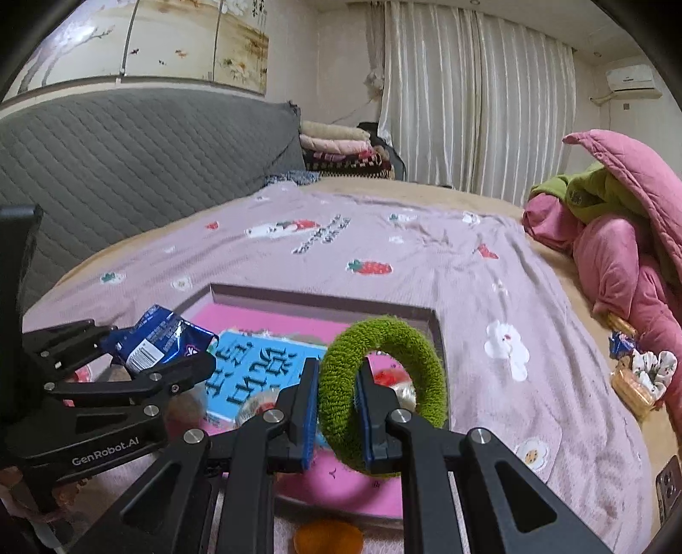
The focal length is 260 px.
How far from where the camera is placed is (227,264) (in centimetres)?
44.7

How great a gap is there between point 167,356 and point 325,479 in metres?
0.13

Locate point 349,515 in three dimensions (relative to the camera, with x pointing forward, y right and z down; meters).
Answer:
(0.102, 0.006, 0.113)

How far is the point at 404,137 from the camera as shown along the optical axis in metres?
2.19

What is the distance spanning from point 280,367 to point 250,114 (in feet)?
4.71

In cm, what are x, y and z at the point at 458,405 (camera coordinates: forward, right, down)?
(19.9, 10.5, 9.4)

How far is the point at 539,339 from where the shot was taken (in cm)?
26.8

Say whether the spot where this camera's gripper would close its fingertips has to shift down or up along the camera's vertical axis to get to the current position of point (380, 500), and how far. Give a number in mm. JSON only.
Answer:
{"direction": "down", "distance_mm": 92}

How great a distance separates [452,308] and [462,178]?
8.192ft

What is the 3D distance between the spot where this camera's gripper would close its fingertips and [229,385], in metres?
0.14

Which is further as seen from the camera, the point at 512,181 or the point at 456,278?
the point at 512,181

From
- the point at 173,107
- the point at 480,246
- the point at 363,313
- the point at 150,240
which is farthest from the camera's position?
the point at 173,107

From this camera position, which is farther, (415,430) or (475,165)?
(475,165)

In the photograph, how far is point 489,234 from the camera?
59.8 centimetres

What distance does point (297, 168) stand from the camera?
1.64m

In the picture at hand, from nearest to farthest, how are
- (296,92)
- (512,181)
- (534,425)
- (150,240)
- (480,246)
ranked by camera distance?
(534,425), (480,246), (150,240), (296,92), (512,181)

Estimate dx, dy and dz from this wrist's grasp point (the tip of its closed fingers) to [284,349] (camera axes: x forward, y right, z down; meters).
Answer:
(0.138, -0.058, 0.017)

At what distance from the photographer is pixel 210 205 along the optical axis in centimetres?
95.5

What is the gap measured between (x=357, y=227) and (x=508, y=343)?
0.44 metres

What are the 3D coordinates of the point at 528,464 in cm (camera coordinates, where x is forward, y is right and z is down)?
(13.9, 15.6, 13.6)

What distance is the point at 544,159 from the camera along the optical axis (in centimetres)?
177.5

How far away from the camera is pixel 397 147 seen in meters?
2.25

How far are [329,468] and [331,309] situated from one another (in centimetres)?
19.1

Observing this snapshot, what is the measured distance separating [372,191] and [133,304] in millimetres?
1033

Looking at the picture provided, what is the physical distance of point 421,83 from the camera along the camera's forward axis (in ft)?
6.03

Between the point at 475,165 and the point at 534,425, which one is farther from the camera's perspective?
the point at 475,165

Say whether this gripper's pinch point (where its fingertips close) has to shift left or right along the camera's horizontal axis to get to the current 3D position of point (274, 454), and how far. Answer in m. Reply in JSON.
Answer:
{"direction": "left", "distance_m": 0.020}
